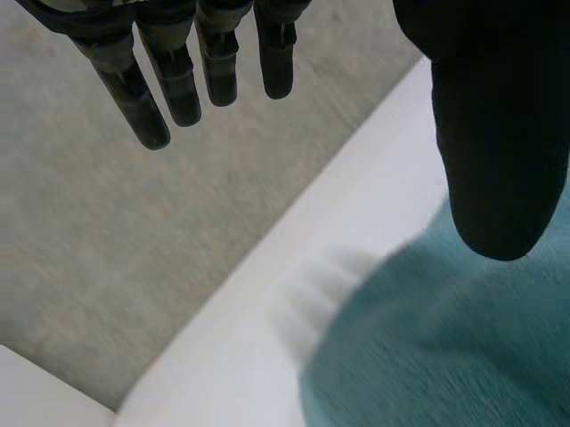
Input: Let me know whether pixel (415, 69) is farther from the camera than 44 inches.
Output: no
Input: Compare the depth of pixel (52, 414) and pixel (258, 124). Which is farther?
Output: pixel (258, 124)
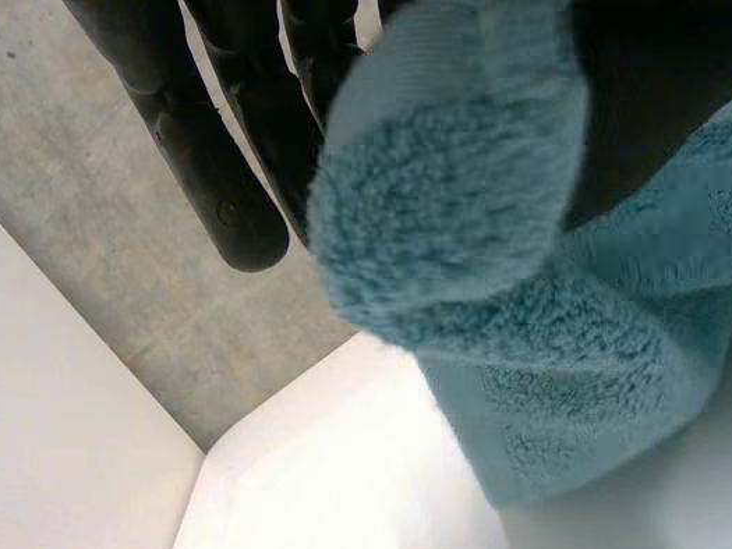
Input: Let me know whether pixel (74, 75) is farther from the camera than 50 inches.
Output: no
Input: Compare the depth of pixel (81, 484) and pixel (87, 145). Which is farther?
Output: pixel (87, 145)
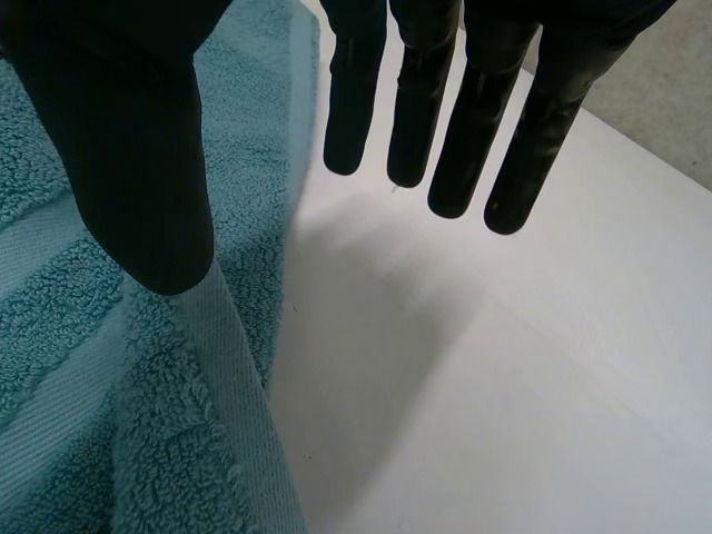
Input: Let me know whether pixel (643, 134) is farther from the camera than 10 inches.
Output: yes
